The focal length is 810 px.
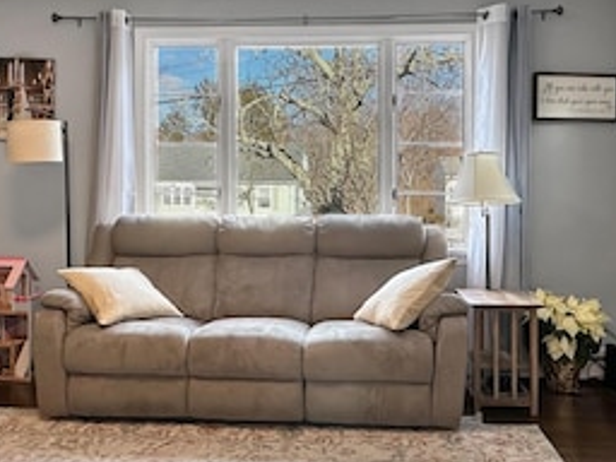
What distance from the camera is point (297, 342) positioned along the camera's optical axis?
12.2 ft

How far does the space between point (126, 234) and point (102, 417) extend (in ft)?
3.69

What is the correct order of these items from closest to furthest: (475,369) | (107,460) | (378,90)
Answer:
(107,460) < (475,369) < (378,90)

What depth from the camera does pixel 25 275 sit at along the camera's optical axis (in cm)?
490

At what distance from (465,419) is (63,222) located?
2732mm

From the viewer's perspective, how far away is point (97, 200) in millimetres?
4863

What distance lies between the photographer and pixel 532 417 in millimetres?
3886

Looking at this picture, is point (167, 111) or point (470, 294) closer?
point (470, 294)

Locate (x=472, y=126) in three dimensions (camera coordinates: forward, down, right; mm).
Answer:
(4820, -606, 975)

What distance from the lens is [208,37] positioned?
501 cm

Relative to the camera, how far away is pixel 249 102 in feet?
16.4

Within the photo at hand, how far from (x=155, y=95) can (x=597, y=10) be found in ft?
8.80

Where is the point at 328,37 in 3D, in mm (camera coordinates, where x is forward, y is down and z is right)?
(4949, -1150, 125)

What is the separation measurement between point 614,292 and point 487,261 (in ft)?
2.75

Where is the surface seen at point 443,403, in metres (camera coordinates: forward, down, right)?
(3.64, 0.79, 0.62)

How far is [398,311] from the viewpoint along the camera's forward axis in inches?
148

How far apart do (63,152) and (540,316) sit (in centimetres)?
296

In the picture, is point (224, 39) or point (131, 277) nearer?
point (131, 277)

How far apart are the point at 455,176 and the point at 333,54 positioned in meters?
1.05

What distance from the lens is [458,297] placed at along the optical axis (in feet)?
12.5

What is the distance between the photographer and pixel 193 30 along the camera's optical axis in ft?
16.4

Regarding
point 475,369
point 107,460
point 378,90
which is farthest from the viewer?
point 378,90
